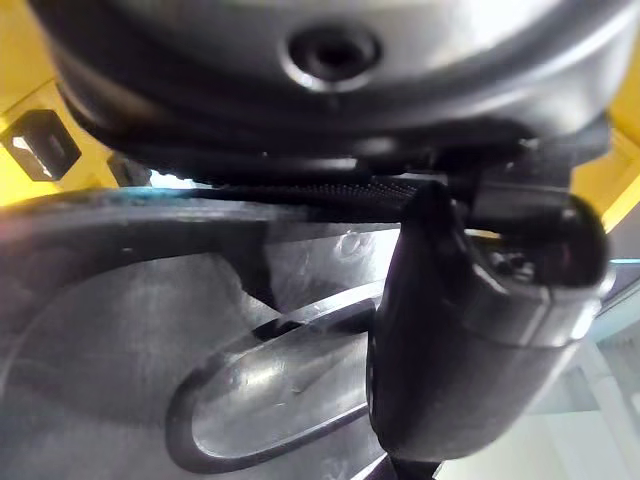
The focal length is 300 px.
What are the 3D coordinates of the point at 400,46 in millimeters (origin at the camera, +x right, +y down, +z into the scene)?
(10, -30, 43)

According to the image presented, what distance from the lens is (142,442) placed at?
8.6 centimetres

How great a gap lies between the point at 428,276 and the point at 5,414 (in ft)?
0.312

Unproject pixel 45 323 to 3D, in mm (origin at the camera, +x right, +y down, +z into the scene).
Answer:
(-60, 14, 62)

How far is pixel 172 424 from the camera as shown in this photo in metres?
0.089

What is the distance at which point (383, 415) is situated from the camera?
8.6 centimetres

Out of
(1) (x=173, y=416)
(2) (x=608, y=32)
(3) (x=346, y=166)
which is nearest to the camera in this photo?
(2) (x=608, y=32)

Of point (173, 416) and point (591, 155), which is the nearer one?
point (591, 155)

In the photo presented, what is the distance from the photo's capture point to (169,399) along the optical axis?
0.086m

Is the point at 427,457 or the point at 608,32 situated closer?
the point at 608,32

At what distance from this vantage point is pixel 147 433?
8.6 cm

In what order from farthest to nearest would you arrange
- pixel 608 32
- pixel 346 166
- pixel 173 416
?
pixel 173 416 → pixel 346 166 → pixel 608 32

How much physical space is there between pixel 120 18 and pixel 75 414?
0.280 ft

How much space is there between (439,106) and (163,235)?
0.059 meters

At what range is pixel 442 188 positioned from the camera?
0.061 m

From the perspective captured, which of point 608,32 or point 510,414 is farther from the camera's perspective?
point 510,414

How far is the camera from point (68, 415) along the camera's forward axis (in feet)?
0.234

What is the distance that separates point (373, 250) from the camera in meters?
0.094

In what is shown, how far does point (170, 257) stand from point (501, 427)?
84mm

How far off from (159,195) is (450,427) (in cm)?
8.3

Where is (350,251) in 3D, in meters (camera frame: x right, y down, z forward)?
(0.005, -0.001, 0.091)

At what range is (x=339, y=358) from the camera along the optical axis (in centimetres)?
11.0
